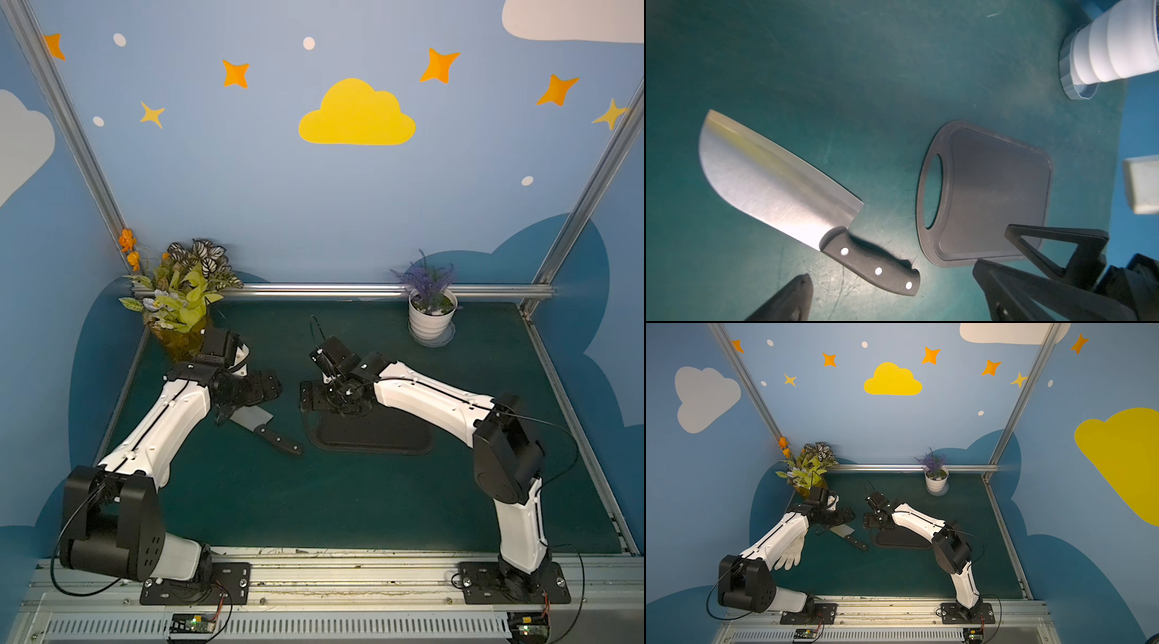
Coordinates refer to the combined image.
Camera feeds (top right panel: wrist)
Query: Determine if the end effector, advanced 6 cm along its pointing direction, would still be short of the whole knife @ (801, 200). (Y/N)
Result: Y
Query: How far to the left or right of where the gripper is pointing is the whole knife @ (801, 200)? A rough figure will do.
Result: 10 cm left or so.
